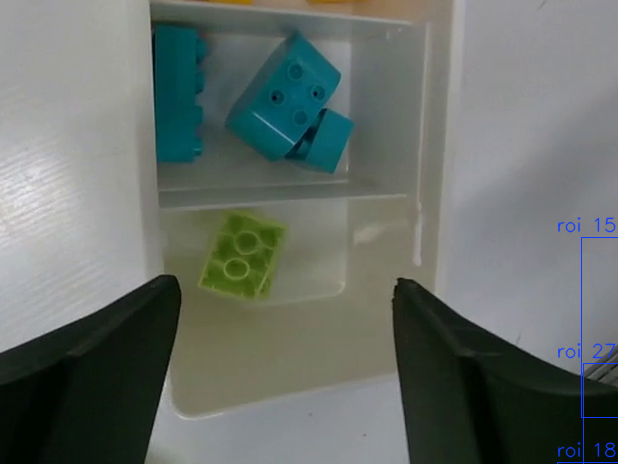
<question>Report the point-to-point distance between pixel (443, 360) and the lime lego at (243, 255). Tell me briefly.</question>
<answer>I'd say 19.3 centimetres.</answer>
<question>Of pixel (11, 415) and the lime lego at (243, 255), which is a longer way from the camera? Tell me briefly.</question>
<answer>It's the lime lego at (243, 255).</answer>
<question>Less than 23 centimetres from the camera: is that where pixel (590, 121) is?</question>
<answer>No</answer>
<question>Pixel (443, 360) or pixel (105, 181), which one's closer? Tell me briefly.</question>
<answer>The closer one is pixel (443, 360).</answer>
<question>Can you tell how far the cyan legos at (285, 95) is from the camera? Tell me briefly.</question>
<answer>The cyan legos at (285, 95) sits about 23.8 centimetres away.</answer>
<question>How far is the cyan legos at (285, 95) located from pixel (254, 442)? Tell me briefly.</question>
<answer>It comes to 23.1 centimetres.</answer>
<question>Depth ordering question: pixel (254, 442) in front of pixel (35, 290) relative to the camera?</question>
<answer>No</answer>
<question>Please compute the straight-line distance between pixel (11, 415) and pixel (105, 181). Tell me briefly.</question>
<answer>About 21.0 centimetres.</answer>
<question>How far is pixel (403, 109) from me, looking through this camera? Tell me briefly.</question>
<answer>25.4 centimetres from the camera.</answer>
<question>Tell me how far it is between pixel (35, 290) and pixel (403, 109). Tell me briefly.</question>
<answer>Roughly 22.0 centimetres in a straight line.</answer>
